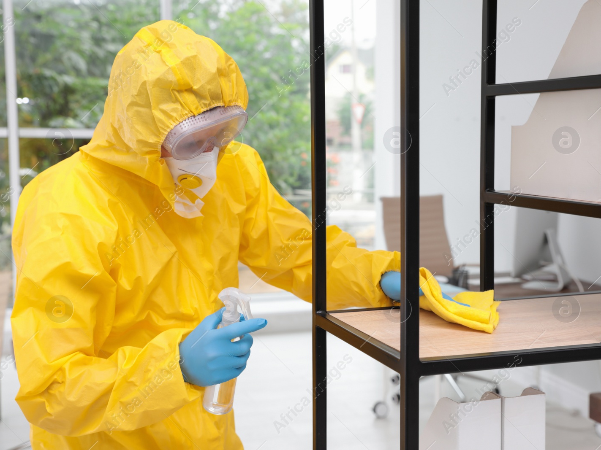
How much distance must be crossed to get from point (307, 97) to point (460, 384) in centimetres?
238

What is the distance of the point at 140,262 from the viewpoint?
3.78ft

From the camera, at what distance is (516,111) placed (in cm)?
362

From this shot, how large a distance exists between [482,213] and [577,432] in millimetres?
1976

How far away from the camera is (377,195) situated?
469cm

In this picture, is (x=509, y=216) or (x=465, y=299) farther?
(x=509, y=216)

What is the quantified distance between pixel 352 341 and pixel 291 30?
12.6 feet

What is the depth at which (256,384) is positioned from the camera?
3.42 meters

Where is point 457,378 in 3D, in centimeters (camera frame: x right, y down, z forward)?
(90, 88, 332)

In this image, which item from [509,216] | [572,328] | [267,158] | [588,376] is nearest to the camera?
[572,328]

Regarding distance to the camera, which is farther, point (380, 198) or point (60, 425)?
point (380, 198)

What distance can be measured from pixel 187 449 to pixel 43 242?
50 centimetres

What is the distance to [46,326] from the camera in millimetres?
1003

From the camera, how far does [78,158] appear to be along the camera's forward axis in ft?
3.99

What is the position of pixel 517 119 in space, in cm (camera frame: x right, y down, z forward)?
(136, -66, 362)

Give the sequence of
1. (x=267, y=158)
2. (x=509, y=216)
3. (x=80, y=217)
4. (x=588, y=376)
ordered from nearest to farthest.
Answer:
(x=80, y=217) → (x=588, y=376) → (x=509, y=216) → (x=267, y=158)

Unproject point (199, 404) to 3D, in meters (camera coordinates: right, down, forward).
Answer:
(-0.21, 0.37, 1.20)

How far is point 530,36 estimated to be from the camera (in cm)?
344

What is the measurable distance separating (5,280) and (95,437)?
74.7 inches

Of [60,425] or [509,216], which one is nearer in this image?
[60,425]

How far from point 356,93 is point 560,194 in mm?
3777

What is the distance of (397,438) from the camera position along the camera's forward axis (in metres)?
2.62

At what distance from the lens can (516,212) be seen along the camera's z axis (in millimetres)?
3105
